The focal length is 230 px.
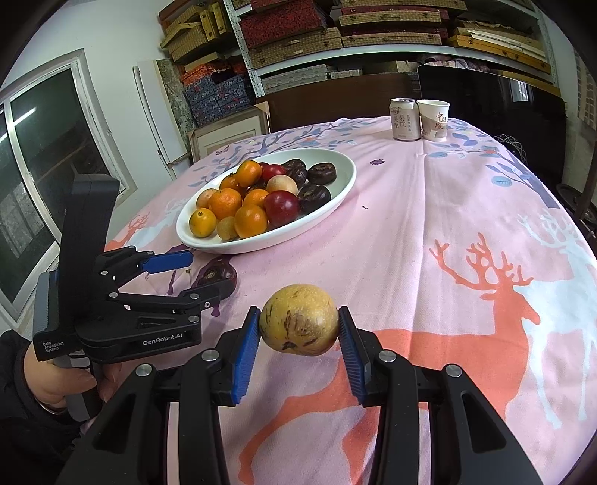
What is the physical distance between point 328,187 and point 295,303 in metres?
0.226

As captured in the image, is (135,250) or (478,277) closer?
(478,277)

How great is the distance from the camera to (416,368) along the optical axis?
71 mm

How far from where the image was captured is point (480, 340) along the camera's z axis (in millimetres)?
111

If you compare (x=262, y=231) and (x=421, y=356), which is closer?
(x=421, y=356)

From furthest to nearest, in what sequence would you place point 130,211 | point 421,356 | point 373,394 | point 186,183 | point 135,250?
point 130,211 > point 186,183 > point 135,250 > point 421,356 > point 373,394

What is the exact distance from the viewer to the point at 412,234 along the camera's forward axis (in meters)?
0.203

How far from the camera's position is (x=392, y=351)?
0.076 metres

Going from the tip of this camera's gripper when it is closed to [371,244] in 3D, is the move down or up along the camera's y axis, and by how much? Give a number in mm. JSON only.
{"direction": "up", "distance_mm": 46}

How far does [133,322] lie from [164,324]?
2.0cm

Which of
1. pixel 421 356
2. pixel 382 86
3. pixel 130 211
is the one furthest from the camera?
pixel 130 211

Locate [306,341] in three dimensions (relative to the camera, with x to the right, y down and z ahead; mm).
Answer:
(3, 40, 99)

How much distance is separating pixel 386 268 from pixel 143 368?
7.06 inches

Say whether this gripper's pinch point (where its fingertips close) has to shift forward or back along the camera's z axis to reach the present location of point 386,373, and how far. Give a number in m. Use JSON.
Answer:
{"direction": "back", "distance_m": 0.061}

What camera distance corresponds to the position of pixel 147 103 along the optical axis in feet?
3.361

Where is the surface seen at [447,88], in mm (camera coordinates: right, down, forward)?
(692, -777, 696)

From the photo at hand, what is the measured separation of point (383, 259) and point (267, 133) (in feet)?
4.099

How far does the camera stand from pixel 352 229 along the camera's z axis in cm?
23.4

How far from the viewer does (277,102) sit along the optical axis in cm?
112.0

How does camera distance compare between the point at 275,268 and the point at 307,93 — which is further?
the point at 307,93

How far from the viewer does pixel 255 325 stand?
10.6 centimetres

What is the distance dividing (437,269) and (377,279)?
5.4 centimetres

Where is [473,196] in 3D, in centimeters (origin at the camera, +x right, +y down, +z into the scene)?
(20.6, -6.9, 21.0)

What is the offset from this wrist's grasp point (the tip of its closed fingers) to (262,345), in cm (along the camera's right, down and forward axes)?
(-2.9, 3.1, 3.0)

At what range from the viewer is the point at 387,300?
0.528ft

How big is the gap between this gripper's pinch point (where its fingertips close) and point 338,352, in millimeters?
39
